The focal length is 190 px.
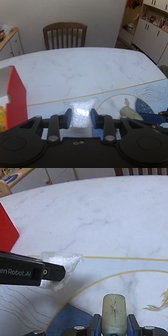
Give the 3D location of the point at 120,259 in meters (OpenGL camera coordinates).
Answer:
(0.053, -0.011, -0.272)

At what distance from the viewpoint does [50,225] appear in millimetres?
402

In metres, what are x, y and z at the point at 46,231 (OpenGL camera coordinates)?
(-0.078, 0.044, -0.390)

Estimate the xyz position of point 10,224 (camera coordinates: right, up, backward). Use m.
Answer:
(-0.159, 0.061, -0.385)

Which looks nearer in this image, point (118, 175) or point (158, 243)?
point (158, 243)

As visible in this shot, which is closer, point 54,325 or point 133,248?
point 54,325

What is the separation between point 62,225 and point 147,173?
80.6 cm

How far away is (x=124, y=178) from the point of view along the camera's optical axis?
18.68 inches

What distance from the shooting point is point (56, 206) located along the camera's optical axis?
46.1cm

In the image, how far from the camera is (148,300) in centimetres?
21.1

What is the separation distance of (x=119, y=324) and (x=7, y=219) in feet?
1.097

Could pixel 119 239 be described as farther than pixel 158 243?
Yes

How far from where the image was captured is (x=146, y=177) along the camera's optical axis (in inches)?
17.65

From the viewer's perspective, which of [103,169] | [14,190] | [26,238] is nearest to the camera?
[26,238]

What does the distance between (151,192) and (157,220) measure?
0.355 feet

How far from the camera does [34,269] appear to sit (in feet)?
0.475

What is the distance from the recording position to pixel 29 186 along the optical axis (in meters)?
0.806

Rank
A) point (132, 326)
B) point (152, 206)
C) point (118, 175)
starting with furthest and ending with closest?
point (118, 175) > point (152, 206) > point (132, 326)

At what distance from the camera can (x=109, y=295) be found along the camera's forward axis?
159 millimetres

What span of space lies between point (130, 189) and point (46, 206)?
213 mm

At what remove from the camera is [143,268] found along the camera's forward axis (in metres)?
0.248

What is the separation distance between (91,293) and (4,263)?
149 millimetres
